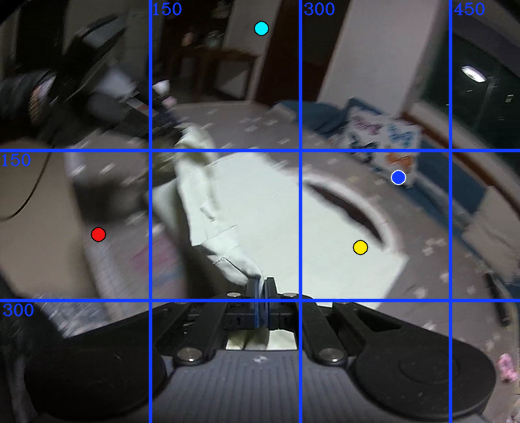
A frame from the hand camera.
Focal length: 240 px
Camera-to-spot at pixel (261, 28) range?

2153 millimetres.

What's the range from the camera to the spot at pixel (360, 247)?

380 millimetres.

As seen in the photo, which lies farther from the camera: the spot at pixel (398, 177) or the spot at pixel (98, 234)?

The spot at pixel (398, 177).

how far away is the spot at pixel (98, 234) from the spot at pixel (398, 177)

1680 millimetres.

